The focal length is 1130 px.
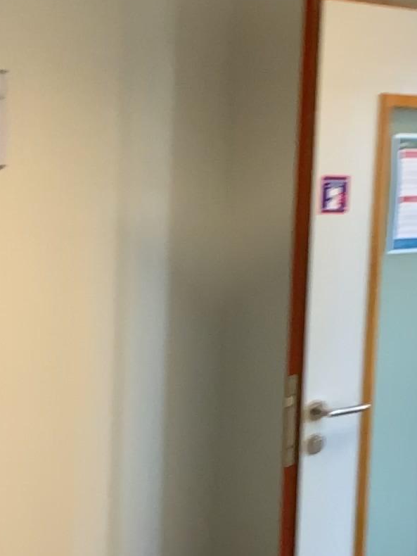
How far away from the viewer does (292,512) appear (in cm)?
280

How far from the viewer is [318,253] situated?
2683mm

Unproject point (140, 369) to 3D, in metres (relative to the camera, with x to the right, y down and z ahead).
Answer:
(-0.20, 0.27, 3.29)

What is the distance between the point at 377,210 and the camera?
2.84 meters

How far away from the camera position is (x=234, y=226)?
145 inches

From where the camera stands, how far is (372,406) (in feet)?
9.64

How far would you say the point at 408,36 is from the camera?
2.80 metres

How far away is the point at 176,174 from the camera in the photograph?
11.1 feet

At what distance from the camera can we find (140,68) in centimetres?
314

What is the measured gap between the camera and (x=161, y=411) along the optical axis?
11.3 ft
